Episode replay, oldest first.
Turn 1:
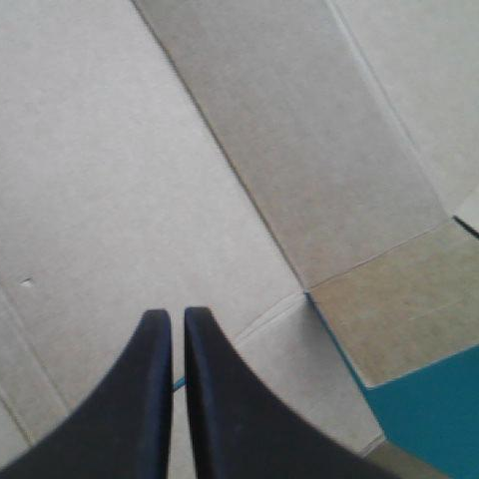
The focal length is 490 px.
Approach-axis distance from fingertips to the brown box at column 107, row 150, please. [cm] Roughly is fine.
17 centimeters

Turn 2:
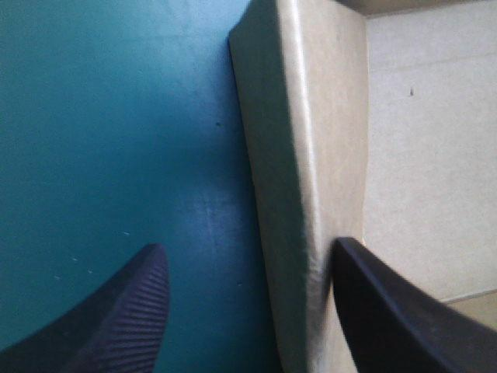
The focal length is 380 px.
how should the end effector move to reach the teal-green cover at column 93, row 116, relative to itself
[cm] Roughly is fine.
Left by 7 centimeters / up by 3 centimeters / forward by 8 centimeters

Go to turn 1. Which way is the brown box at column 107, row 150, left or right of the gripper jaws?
Left

